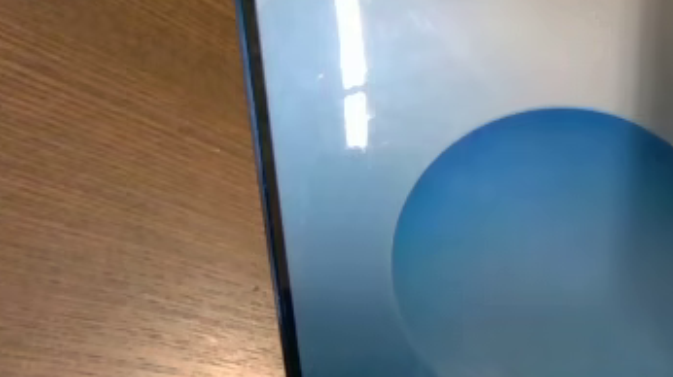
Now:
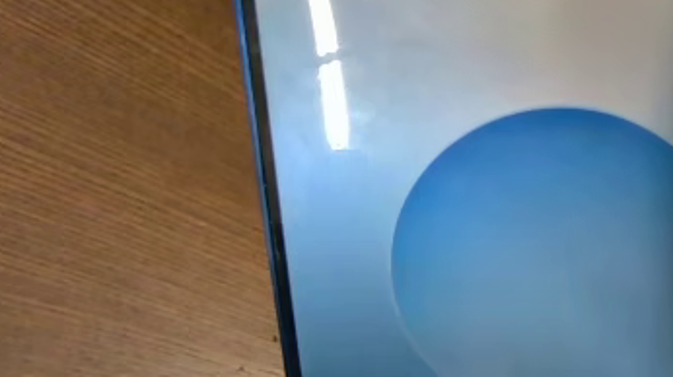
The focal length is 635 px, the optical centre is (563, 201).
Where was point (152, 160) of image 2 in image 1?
[166, 88]
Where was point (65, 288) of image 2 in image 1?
[87, 213]
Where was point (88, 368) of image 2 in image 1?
[113, 288]
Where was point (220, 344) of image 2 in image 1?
[237, 266]
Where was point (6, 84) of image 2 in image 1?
[19, 11]
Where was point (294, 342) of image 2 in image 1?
on the gripper
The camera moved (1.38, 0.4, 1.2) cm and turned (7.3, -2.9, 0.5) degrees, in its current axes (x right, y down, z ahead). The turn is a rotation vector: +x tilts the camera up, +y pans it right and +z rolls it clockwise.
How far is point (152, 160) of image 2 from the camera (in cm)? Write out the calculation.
Same point in image 1: (166, 88)
Lens distortion: small
Without the rotation = (166, 88) rotated by (-7.3, 2.9, -0.5) degrees = (214, 175)
Disparity in x = 214 − 152 = 62 px
Pixels from centre = 214 − 563 = -349 px
Depth = (focal length × move right − pixels from centre × move ahead) / disparity = (635 × 1.38 − (-349) × 1.2) / 62 = (876.3 − (-418.8)) / 62 = 1295.1 / 62 = 20.9 cm
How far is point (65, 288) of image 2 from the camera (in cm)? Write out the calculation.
Same point in image 1: (87, 213)
Lens distortion: too large to triangulate
Depth ≈ 20.4 cm
